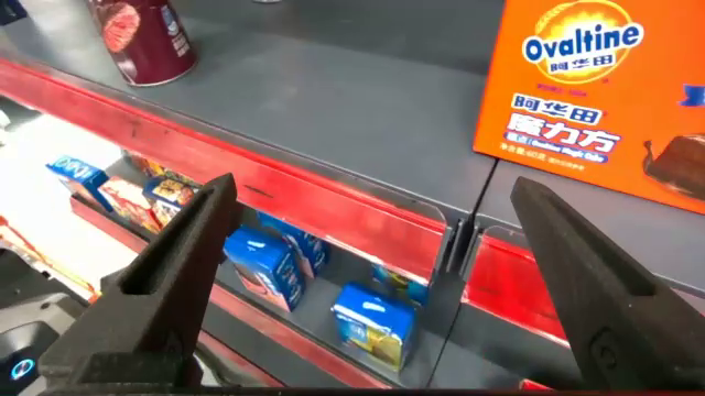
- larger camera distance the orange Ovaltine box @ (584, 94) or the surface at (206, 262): The orange Ovaltine box @ (584, 94).
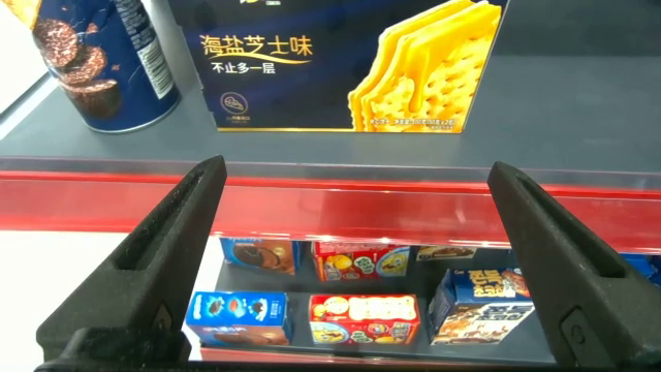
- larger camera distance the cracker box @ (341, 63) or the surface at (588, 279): The cracker box @ (341, 63).
